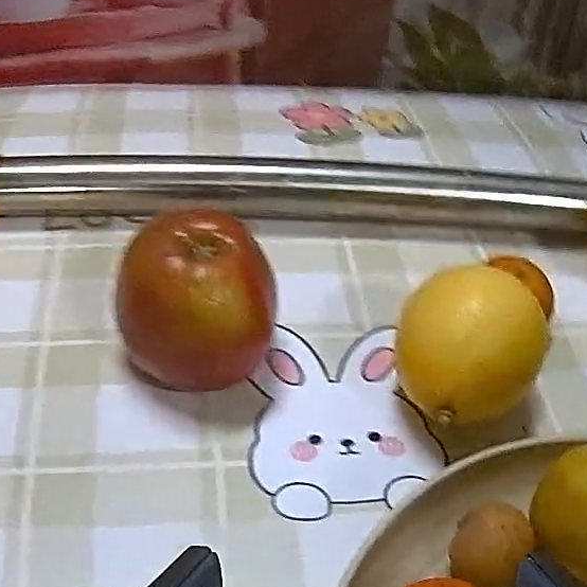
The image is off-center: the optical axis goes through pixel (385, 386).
**Question:** What is the 3D position of the large red-brown apple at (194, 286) relative to the camera, given as x, y, z in centimetres with axes x right, y down, z forward?
**Answer:** (-5.6, -3.0, 25.7)

